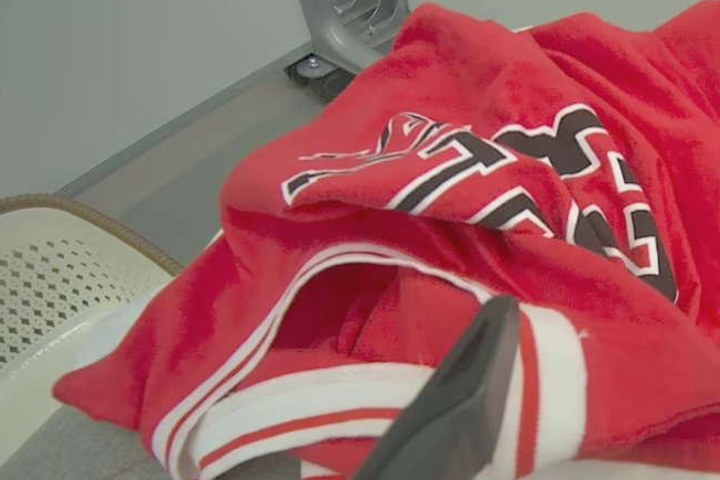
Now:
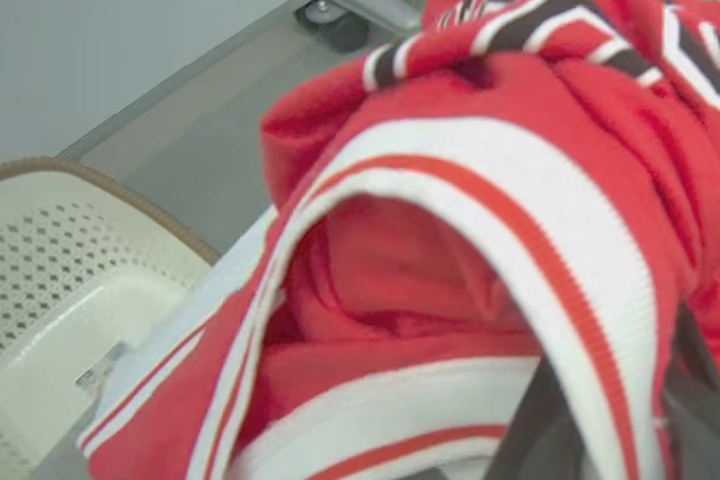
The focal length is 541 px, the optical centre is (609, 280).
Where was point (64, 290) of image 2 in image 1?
[46, 326]
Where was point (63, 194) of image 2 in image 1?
[56, 230]
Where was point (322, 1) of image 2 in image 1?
[313, 58]
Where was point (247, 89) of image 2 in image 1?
[238, 139]
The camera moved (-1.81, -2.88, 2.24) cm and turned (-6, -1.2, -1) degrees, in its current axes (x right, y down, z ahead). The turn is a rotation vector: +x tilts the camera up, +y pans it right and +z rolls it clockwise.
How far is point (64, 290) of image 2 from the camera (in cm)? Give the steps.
Match in image 1: (46, 326)
Lens distortion: too large to triangulate
Estimated depth ≈ 42.9 cm
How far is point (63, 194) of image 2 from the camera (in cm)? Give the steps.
Match in image 1: (56, 230)
Lens distortion: too large to triangulate
Estimated depth ≈ 40.1 cm
